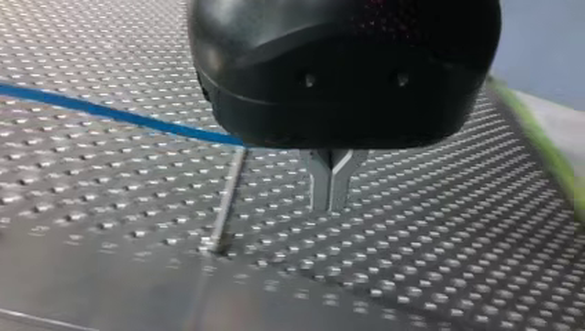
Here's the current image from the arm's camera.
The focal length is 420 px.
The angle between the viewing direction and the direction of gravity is 57°.
